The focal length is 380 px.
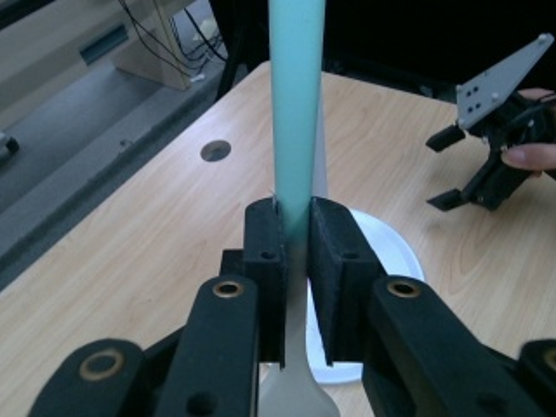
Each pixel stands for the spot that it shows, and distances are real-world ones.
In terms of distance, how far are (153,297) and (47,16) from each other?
1188mm

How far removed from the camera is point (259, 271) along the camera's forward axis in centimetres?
7.7

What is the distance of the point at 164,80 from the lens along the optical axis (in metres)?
1.746

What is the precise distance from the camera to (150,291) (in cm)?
44.3

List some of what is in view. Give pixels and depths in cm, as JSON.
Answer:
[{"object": "spatula", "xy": [296, 105], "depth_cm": 8.2}]

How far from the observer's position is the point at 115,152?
151.6cm

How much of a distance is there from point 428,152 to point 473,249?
155mm

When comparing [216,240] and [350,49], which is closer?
[216,240]

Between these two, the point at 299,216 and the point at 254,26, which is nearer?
the point at 299,216

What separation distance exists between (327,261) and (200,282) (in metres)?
0.381

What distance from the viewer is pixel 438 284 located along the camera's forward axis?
1.329ft

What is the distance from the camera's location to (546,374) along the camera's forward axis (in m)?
0.054

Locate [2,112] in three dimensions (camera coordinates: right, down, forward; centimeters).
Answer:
(-90.0, -31.5, 117.1)

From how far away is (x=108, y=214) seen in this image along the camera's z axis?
0.529 m

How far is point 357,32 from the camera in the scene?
1.466 meters

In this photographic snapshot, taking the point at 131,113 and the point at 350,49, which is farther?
the point at 131,113

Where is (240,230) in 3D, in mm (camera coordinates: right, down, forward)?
(-48, 28, 481)

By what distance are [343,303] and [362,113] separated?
21.48 inches
